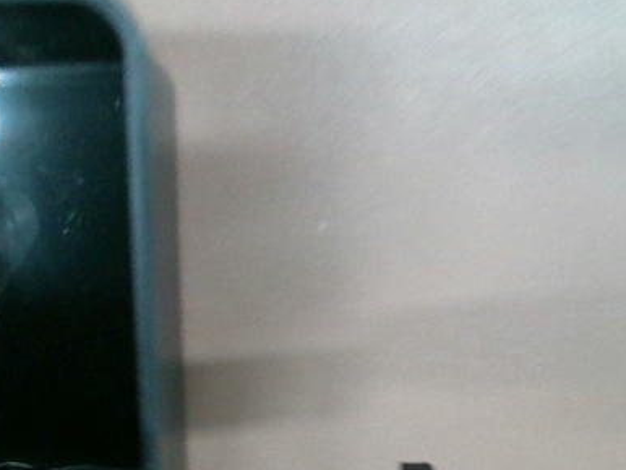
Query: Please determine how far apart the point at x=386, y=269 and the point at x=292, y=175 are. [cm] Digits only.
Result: 5.2
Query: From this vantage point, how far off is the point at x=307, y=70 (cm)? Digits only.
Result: 23.3
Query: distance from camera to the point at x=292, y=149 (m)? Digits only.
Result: 0.238
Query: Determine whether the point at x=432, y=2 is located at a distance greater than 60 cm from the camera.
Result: No.
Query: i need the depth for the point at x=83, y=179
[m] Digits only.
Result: 0.216
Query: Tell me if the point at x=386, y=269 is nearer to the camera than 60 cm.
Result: Yes.
